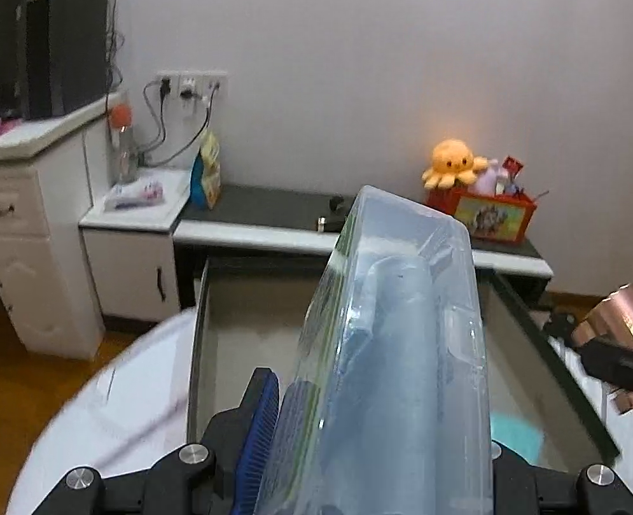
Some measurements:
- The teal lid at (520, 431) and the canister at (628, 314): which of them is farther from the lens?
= teal lid
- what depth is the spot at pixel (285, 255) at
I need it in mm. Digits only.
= 1061
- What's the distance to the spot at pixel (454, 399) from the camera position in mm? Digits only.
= 77
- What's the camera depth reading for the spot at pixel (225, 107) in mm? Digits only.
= 1205
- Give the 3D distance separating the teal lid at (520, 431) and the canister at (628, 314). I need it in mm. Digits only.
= 130
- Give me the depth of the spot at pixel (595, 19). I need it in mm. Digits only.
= 961
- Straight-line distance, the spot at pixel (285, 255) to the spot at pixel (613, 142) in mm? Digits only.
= 1389
